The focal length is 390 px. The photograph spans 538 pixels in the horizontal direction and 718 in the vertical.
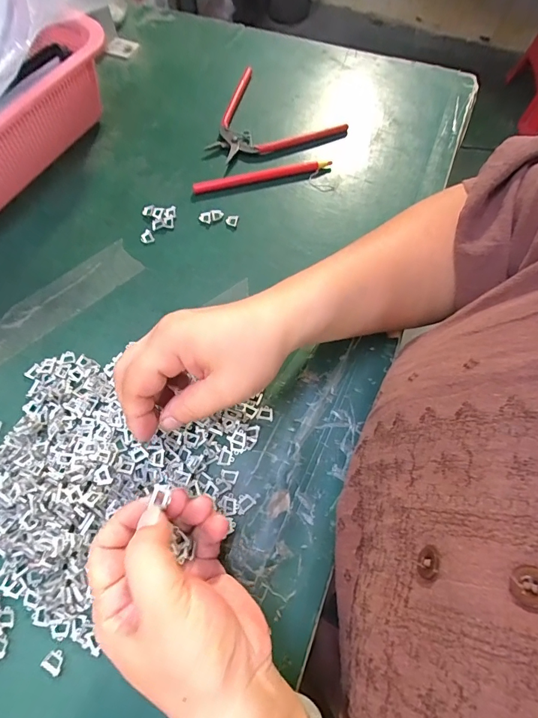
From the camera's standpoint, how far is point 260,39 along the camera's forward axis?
18.54 inches

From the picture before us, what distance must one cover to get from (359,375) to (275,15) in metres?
1.878

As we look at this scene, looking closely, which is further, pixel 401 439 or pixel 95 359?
pixel 95 359

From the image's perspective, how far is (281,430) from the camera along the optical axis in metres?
0.299

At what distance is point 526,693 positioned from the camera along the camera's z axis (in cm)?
12.2

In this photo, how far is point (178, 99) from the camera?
442mm

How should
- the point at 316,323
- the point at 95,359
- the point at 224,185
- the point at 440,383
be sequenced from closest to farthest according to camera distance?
the point at 440,383 → the point at 316,323 → the point at 95,359 → the point at 224,185

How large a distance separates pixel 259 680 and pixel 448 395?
0.538 ft

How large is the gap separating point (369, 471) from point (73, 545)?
197 millimetres

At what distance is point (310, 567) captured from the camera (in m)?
0.263

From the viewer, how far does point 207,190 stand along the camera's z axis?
15.20 inches

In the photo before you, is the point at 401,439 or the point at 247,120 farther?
the point at 247,120

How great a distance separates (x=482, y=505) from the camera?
15.9cm

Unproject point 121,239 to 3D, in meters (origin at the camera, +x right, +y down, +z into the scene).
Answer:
(-0.138, -0.112, 0.371)

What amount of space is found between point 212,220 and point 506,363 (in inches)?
11.37

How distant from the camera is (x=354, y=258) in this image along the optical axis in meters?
0.269

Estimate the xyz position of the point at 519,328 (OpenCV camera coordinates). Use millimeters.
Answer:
(120, -15, 189)

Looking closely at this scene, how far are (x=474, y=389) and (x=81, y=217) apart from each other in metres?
0.373

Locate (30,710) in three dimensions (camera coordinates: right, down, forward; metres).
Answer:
(-0.145, 0.213, 0.238)

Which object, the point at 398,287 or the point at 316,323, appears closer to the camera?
the point at 316,323

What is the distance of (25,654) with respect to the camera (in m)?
0.249

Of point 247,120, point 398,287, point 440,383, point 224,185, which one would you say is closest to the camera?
point 440,383

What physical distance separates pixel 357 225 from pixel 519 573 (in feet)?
1.037
